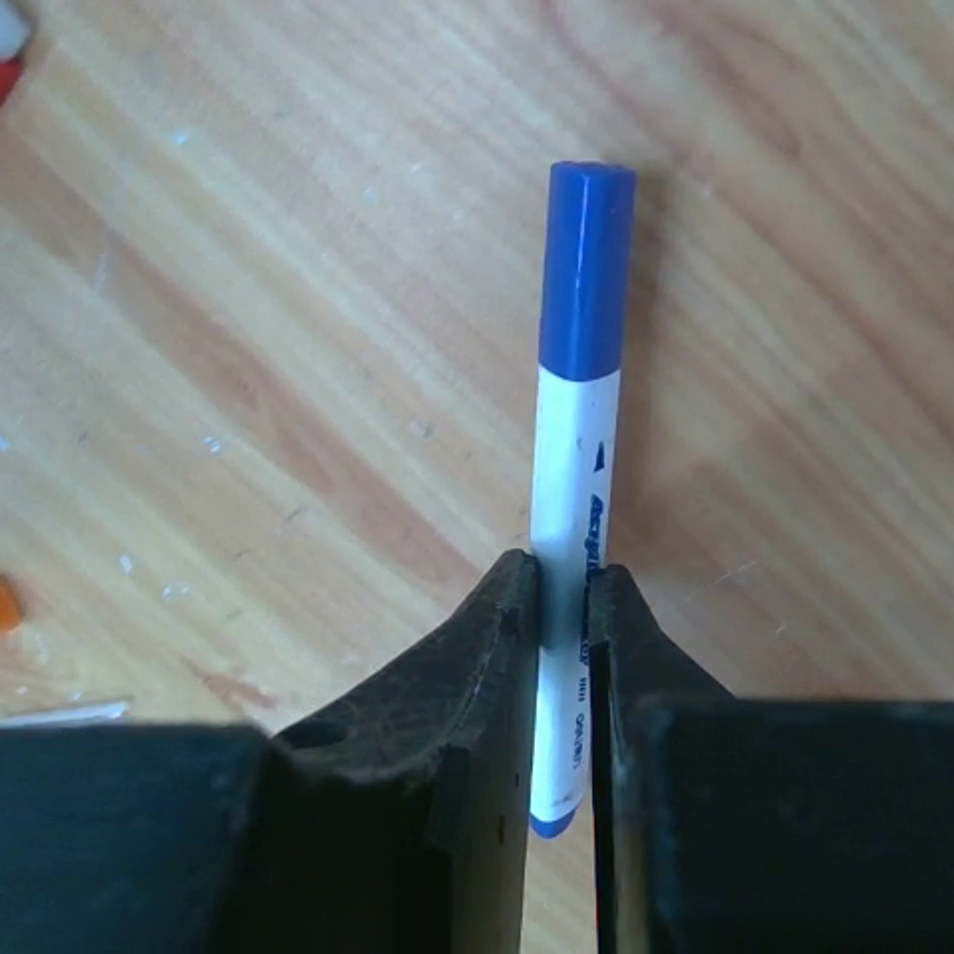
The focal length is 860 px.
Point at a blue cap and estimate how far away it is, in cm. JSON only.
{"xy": [593, 189], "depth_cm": 11.6}
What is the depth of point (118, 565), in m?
0.185
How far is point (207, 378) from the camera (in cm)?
16.2
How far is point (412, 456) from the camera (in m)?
0.158
